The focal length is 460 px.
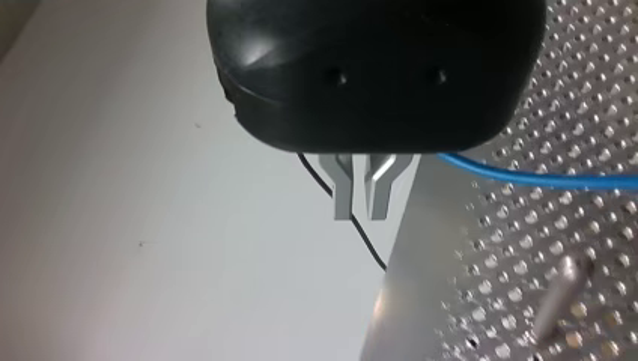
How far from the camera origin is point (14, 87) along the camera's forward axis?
73.33 inches

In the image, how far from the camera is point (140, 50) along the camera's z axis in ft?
5.59

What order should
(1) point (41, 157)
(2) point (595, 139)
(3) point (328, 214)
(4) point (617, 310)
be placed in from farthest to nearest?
(1) point (41, 157), (3) point (328, 214), (2) point (595, 139), (4) point (617, 310)

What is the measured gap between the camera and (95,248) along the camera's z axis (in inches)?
53.97

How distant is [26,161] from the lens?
164.3cm

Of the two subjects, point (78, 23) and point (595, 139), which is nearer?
point (595, 139)

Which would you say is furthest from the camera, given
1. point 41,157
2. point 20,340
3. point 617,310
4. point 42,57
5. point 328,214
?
point 42,57

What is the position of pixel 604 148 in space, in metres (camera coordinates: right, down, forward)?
(0.208, -0.035, 0.341)

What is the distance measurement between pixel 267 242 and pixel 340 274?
22.4cm

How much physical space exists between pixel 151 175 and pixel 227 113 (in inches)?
12.06

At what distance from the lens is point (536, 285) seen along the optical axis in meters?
0.32

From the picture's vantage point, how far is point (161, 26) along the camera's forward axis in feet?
5.65

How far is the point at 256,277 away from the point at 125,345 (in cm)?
39.2

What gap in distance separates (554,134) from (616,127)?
4.2cm

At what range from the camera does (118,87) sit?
5.442ft

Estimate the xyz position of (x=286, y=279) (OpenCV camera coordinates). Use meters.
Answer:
(-0.094, 0.211, 1.144)

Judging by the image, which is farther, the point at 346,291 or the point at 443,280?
the point at 346,291

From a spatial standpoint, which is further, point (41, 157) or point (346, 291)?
point (41, 157)

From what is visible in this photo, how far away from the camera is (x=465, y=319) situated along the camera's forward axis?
1.058 feet

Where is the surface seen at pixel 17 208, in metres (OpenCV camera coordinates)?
(-1.041, 0.046, 1.554)

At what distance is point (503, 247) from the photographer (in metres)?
0.33

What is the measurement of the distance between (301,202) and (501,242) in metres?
0.91

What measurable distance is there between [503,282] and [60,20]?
2212 millimetres
